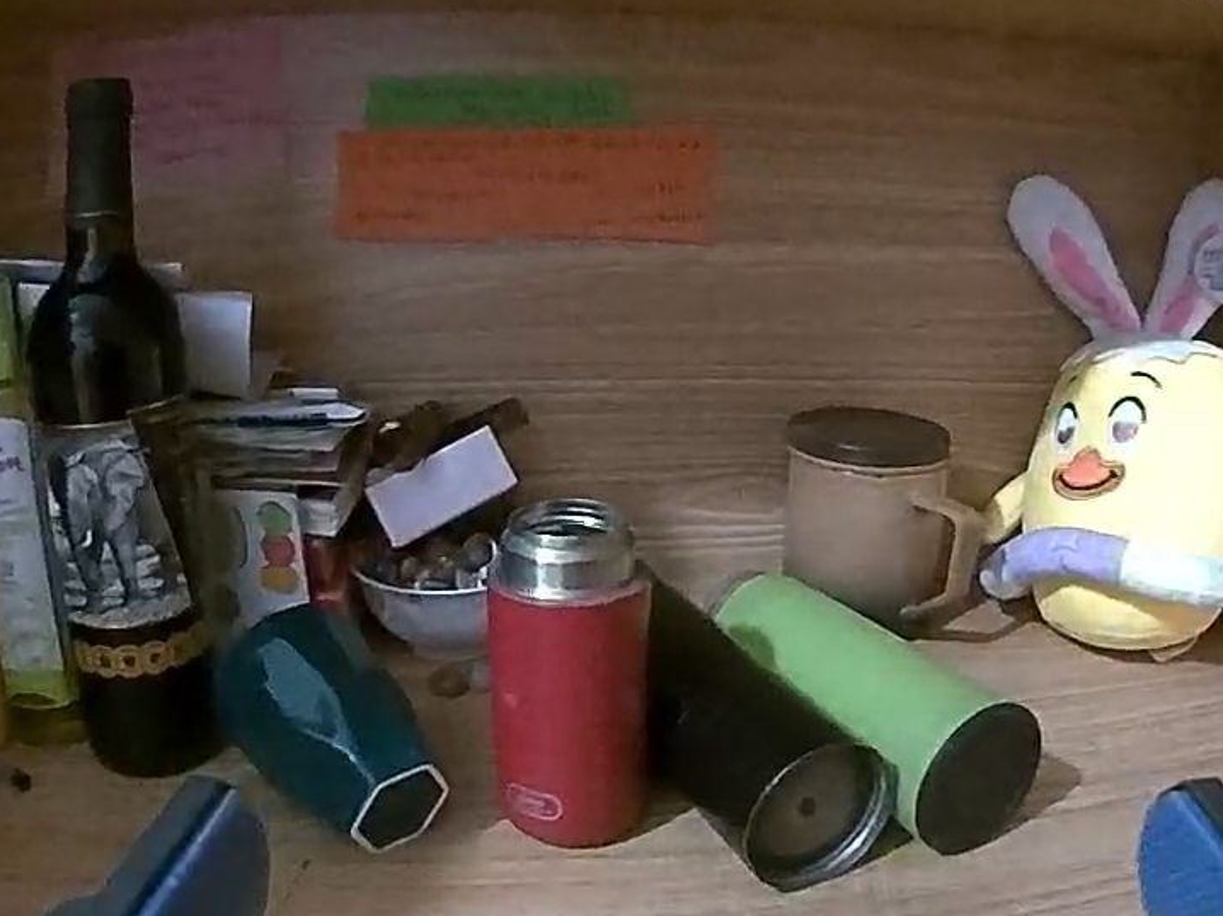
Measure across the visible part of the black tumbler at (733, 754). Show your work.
Real size ~ 5.8 cm
Endpoints: (693, 803), (790, 686)
Apparent size = sqrt((790 - 693)**2 + (803 - 686)**2) = 152 px
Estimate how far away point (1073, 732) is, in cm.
49.0
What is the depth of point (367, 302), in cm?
56.2
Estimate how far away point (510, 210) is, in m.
0.561
